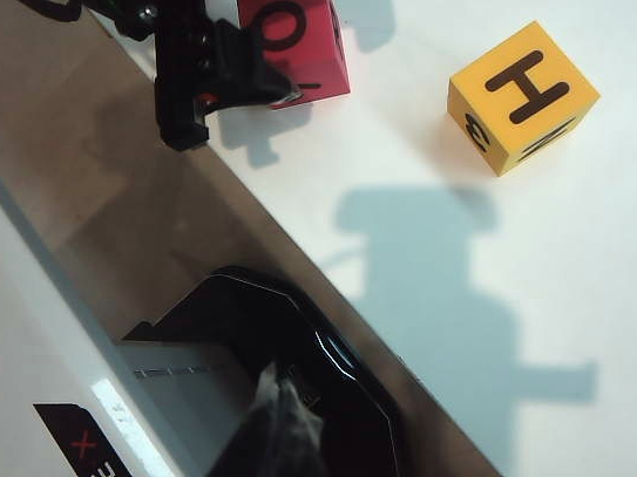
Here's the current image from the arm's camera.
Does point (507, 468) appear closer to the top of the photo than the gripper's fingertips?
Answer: No.
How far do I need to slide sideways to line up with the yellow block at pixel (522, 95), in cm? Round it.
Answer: 10 cm right.
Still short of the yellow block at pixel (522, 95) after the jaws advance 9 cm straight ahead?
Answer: Yes.
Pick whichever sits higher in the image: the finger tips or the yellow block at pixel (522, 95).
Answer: The yellow block at pixel (522, 95).
